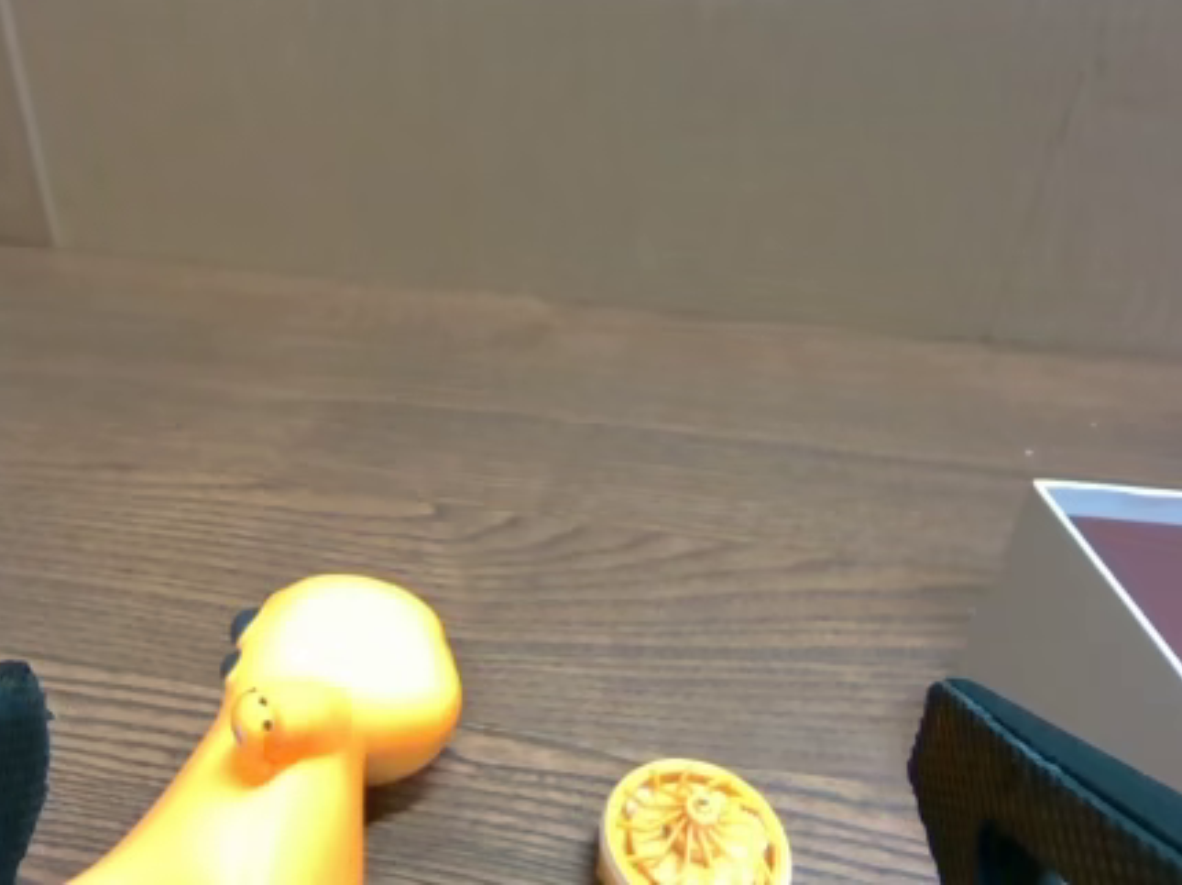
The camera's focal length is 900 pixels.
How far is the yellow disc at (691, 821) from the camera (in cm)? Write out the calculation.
True size: about 4.8 cm
Endpoints: (603, 821), (776, 821)
Size in pixels = 776 - 603 = 173 px
Depth = focal length * true size / size in pixels = 900 * 4.8 / 173 = 25.0 cm
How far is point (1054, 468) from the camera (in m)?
0.458
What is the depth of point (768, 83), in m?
0.528
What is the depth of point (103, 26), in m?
0.572
